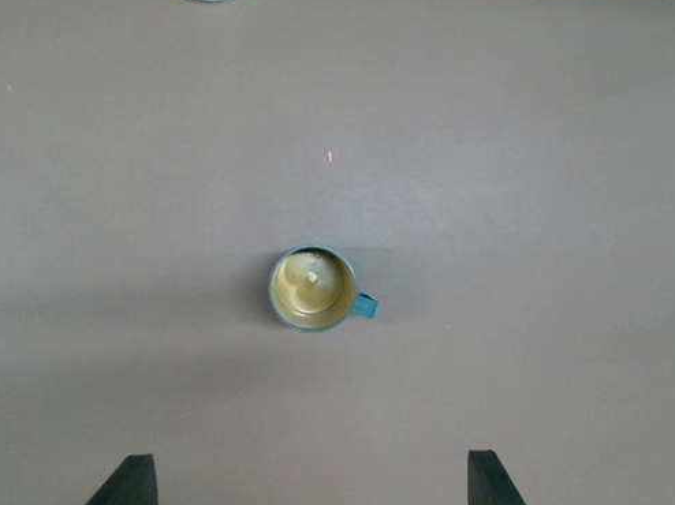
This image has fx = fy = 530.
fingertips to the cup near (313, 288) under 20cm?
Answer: no
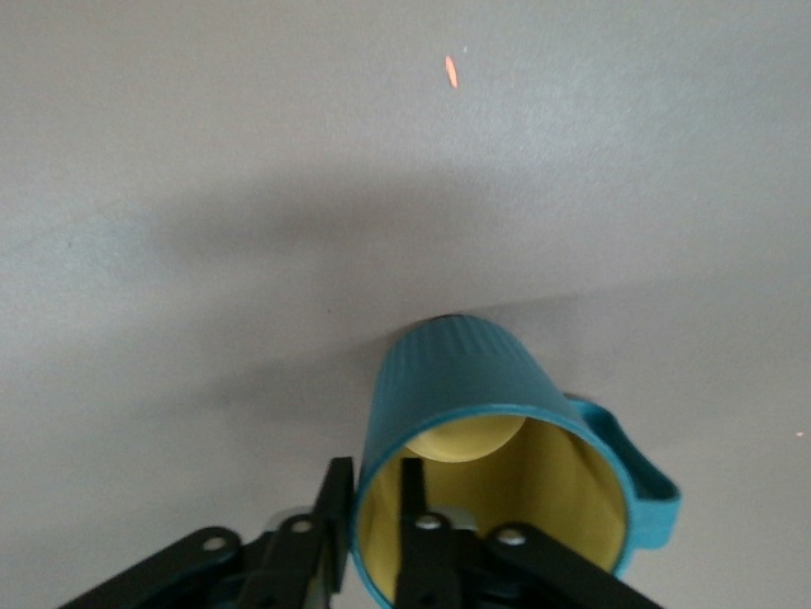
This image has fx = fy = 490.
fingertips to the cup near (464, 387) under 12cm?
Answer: yes
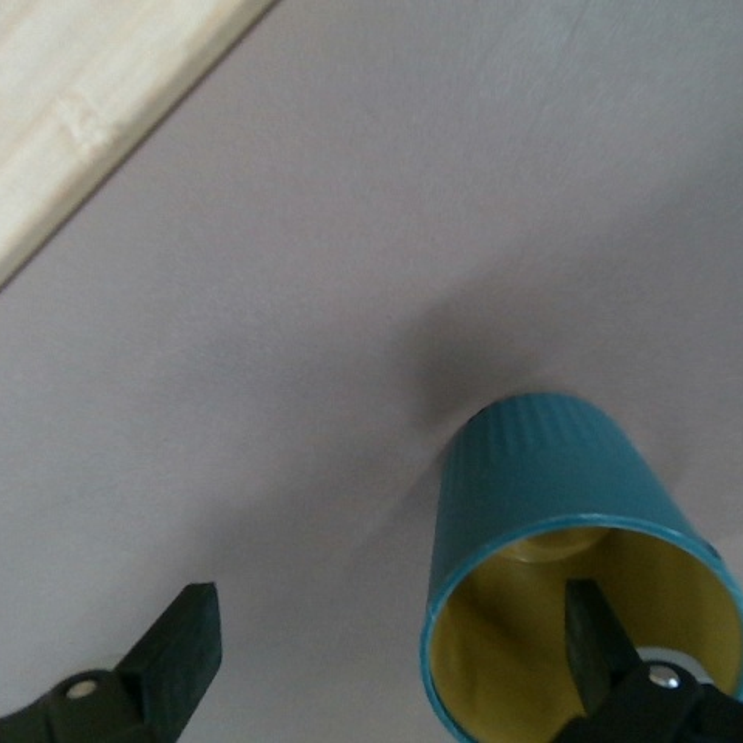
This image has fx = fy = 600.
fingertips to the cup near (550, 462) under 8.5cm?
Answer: yes
